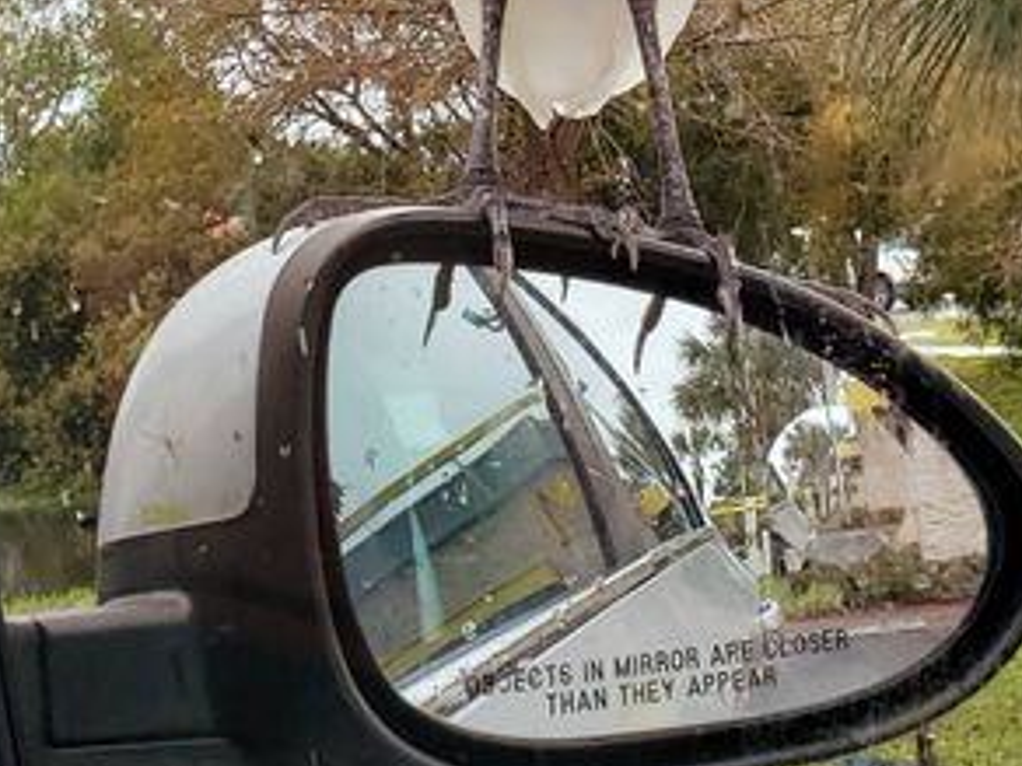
### Depth to the mirror housing near <656, 529>, please. Report lengths in inches.
About 30.5 inches.

### Compute the depth of the mirror glass near <628, 512> in camera coordinates. Report lengths in inches.
30.8 inches from the camera.

### Give me the depth of pixel <733, 54>. Report lengths in inches.
30.0 inches.

### depth from camera for pixel <1009, 1>
Report lengths in inches.
It's 28.1 inches away.

### Determine the distance from the mirror housing near <656, 529> to the mirror glass near <628, 512>. Report lengths in inches.
Roughly 0.4 inches.

### What is the distance between the camera and pixel <120, 57>, in inches?
I'd say 32.4 inches.

